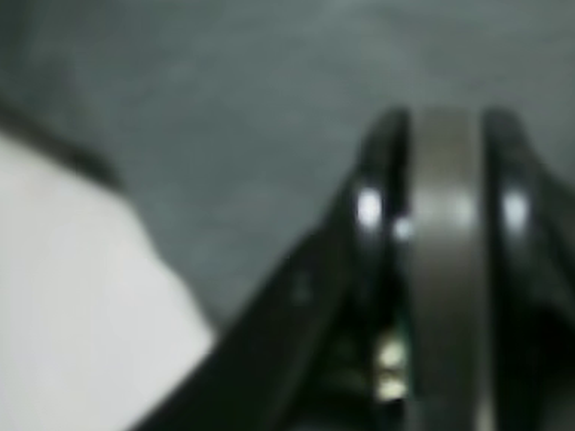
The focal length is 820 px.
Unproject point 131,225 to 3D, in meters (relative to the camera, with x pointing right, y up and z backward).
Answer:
(-0.038, -0.003, -0.220)

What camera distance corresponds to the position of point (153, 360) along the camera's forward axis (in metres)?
0.22

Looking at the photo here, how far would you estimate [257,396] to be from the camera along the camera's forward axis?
7.0 cm

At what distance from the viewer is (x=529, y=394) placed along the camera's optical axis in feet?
0.30

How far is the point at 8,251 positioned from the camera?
0.23 meters

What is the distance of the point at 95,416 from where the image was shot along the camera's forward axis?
232mm

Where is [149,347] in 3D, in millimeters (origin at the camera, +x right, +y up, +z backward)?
(-34, -34, -224)

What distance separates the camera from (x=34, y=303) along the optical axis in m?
0.23

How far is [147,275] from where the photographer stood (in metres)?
0.22

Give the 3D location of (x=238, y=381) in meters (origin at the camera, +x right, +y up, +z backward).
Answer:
(-0.004, -0.014, -0.073)

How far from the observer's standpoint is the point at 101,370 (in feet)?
0.75

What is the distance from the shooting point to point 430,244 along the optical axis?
9.2 centimetres
